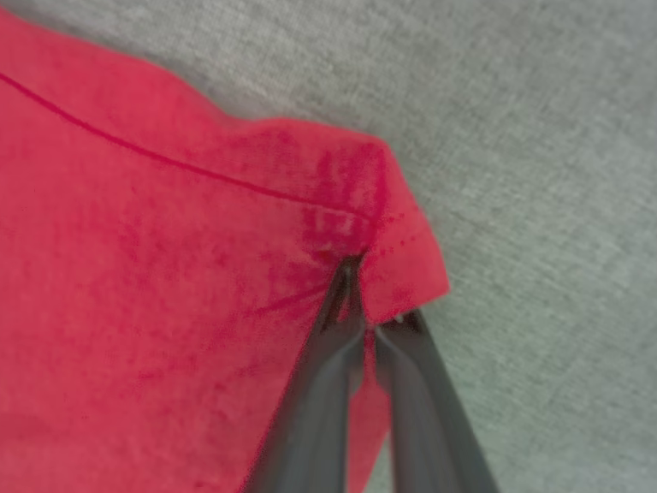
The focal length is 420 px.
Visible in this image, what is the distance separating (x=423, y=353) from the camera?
72 mm

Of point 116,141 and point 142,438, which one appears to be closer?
point 116,141

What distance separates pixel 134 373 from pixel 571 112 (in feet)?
0.360

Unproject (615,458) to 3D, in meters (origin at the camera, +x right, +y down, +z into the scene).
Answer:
(0.077, 0.057, 0.106)

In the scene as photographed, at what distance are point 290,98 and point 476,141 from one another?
0.037 meters

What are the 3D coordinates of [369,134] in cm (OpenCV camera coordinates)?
(0.8, -2.2, 8.1)

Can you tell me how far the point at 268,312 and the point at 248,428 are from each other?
3.2cm

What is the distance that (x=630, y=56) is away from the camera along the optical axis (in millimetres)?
77

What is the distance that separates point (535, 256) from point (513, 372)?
0.096ft

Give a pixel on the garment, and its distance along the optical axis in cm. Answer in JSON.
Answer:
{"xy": [406, 257], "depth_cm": 8.6}

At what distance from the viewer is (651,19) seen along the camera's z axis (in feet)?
0.248

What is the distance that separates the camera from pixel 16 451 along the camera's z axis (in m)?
0.106

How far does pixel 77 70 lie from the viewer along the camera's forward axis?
0.261 feet

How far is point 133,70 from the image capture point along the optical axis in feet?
0.256

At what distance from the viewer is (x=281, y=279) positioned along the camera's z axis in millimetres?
92

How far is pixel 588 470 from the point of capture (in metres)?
0.107
